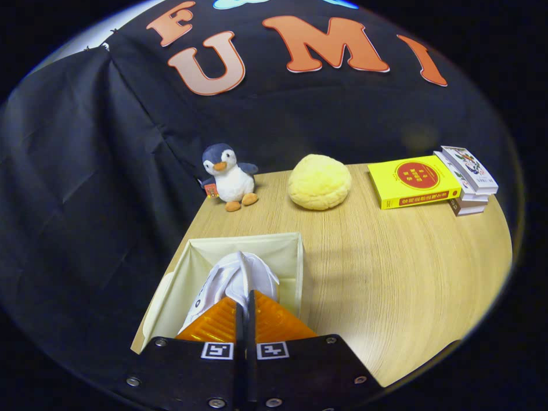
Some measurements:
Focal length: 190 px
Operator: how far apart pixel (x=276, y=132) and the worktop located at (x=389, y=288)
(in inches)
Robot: 26.0 in
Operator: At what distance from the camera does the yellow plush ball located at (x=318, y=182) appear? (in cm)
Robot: 43.2 cm
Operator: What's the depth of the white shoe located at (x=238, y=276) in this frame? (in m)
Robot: 0.149 m
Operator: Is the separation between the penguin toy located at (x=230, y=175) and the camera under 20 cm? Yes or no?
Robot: no
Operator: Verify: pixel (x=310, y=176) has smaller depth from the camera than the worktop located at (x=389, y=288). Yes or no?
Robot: no
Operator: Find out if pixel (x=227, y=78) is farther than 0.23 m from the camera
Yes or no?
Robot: yes
